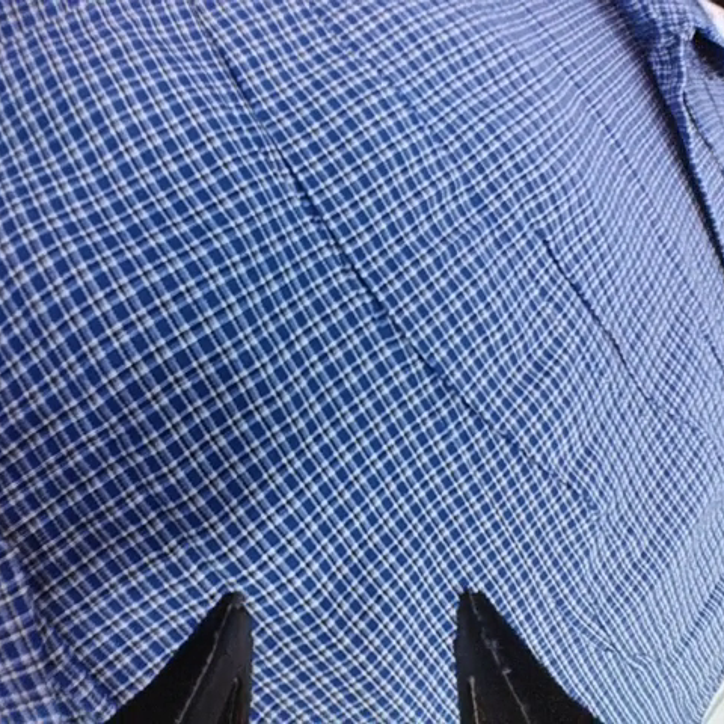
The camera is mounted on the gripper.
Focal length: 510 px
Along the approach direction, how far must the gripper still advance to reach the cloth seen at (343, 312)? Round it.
9 centimeters.
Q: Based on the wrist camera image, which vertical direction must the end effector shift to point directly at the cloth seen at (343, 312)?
Up.
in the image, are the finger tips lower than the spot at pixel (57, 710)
No.
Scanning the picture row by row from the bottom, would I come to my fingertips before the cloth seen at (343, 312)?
Yes.
